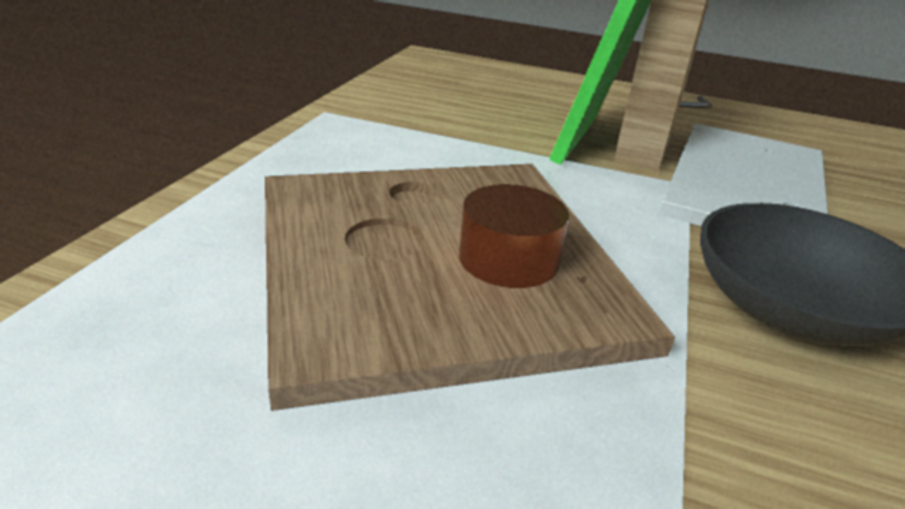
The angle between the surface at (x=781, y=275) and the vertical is 88 deg.
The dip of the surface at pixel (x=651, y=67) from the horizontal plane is 90 deg.
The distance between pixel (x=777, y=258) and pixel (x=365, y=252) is 9.0 inches.
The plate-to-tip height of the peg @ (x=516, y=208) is 1.2 inches.
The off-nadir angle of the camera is 57 deg.
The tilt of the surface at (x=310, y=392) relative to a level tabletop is 90 deg.
